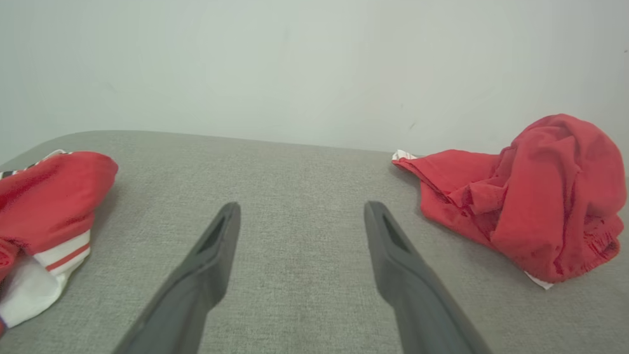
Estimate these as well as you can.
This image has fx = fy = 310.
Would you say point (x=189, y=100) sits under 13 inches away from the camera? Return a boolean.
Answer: false
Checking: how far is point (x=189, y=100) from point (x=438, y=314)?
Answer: ~24.9 inches
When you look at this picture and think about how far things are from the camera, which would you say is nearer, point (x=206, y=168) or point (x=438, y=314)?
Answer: point (x=438, y=314)
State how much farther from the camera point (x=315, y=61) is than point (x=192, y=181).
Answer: ~10.8 inches
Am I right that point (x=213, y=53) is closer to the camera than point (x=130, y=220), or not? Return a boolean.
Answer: false
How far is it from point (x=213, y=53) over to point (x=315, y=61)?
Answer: ~7.4 inches
